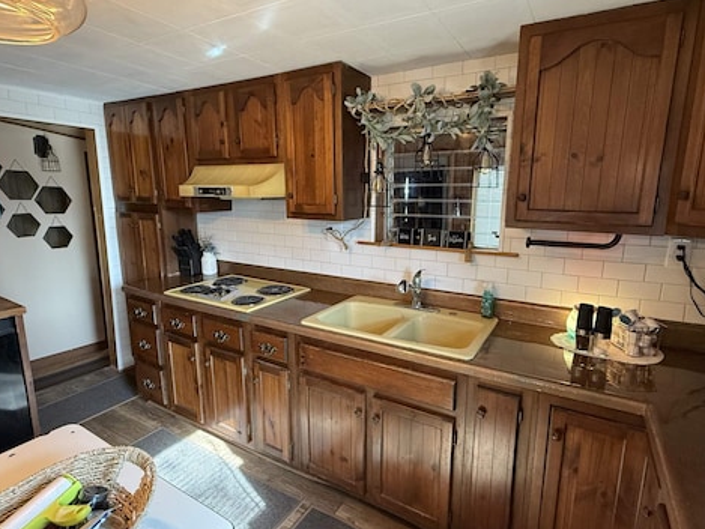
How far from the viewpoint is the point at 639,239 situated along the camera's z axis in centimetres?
166

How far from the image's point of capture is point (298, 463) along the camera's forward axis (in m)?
2.17

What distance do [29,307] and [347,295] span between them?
2.79m

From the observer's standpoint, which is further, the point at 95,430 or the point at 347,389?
the point at 95,430

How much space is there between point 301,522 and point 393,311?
44.9 inches

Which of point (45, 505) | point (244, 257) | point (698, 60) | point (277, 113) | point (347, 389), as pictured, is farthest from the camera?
point (244, 257)

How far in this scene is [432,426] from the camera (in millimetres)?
1669

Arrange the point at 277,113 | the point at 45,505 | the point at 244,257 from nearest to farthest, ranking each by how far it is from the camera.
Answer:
the point at 45,505, the point at 277,113, the point at 244,257

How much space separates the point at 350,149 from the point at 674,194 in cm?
148

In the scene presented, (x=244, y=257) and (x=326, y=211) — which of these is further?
(x=244, y=257)

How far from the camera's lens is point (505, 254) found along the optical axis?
1.98m

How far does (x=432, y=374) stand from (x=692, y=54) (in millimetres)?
1497

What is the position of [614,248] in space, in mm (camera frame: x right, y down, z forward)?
(1197, -71, 1721)

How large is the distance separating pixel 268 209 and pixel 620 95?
2.15m

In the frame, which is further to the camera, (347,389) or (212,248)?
(212,248)

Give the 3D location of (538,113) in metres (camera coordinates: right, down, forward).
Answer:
(0.77, -0.62, 1.56)

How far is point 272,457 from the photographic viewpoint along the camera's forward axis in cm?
230

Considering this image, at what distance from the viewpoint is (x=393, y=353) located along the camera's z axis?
1709mm

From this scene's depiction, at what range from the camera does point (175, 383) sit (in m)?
2.69

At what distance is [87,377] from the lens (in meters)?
3.41

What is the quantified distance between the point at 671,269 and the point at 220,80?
2604mm

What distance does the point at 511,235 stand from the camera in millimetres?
1969

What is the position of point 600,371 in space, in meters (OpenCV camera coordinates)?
(0.94, 0.41, 1.43)
